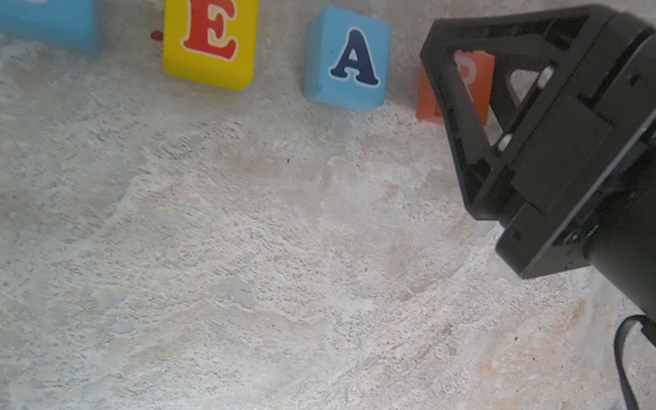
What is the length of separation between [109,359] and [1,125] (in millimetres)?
82

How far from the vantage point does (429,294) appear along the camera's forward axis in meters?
0.21

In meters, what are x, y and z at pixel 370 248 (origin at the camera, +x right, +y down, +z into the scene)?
(0.020, 0.020, 0.198)

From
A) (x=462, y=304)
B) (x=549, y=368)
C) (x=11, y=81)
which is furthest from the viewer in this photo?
(x=549, y=368)

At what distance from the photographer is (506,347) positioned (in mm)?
233

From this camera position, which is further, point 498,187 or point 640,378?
point 640,378

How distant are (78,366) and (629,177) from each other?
0.20 meters

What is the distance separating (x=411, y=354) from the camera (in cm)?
21.0

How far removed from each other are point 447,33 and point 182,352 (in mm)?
163

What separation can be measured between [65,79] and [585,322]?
293 mm

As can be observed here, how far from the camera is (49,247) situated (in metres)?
0.15

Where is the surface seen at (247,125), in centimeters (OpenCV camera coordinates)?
(-3.1, -2.7, 17.5)

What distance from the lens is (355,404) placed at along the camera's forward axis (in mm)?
200

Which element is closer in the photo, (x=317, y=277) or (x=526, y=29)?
(x=526, y=29)

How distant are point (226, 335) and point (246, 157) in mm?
69

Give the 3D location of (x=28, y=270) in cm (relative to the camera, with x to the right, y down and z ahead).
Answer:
(-10.2, 2.2, 15.2)

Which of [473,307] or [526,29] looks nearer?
[526,29]

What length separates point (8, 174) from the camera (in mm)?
149

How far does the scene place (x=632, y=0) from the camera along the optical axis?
0.804 ft

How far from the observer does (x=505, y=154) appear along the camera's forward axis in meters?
0.15

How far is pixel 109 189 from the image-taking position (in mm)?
159

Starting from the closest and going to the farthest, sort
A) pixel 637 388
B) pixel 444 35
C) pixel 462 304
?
1. pixel 444 35
2. pixel 462 304
3. pixel 637 388

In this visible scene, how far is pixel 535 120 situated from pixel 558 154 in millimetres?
16
